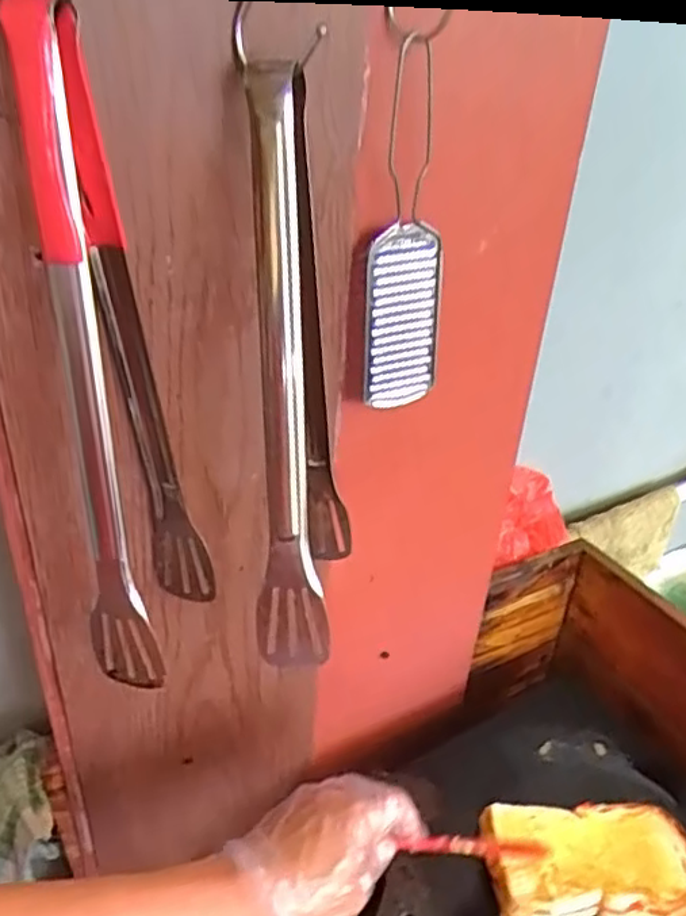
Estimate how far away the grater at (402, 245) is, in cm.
45.4
